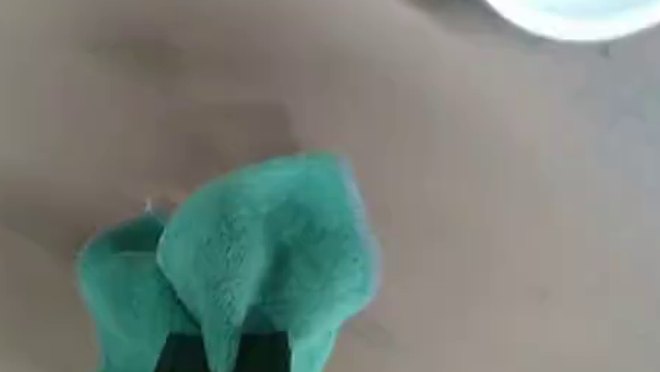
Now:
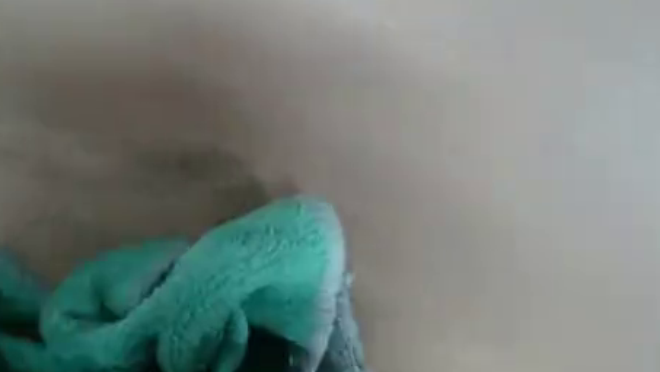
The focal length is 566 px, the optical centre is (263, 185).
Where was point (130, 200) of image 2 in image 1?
[187, 169]
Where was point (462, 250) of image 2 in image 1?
[374, 214]
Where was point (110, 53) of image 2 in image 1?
[184, 92]
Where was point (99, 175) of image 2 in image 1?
[172, 154]
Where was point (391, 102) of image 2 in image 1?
[334, 128]
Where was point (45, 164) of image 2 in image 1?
[145, 146]
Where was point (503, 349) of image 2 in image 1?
[400, 276]
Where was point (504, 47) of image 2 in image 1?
[400, 103]
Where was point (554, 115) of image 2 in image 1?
[430, 142]
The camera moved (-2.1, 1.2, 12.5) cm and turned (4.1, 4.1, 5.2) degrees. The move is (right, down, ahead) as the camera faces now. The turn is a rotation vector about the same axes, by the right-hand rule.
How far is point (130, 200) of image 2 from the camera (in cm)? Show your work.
In image 1: (187, 169)
Lens distortion: small
Without the rotation = (187, 169) rotated by (-4.1, -4.1, -5.2) degrees = (146, 218)
Parallax in y = 218 - 200 = 18 px
Pixels from centre = 218 - 185 = 33 px
Depth = (focal length · move down - pixels from centre · move ahead) / parallax = (566 · 1.2 - 33 · 12.5) / 18 = (679.2 - 412.5) / 18 = 266.7 / 18 = 14.8 cm
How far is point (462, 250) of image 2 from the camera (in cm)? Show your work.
In image 1: (374, 214)
Lens distortion: small
Without the rotation = (374, 214) rotated by (-4.1, -4.1, -5.2) degrees = (337, 246)
Parallax in x = 337 - 462 = -125 px
Pixels from centre = 337 - 263 = 74 px
Depth = (focal length · move right - pixels from centre · move ahead) / parallax = (566 · (-2.1) - 74 · 12.5) / (-125) = (-1188.6 - 925) / (-125) = -2113.6 / (-125) = 16.9 cm
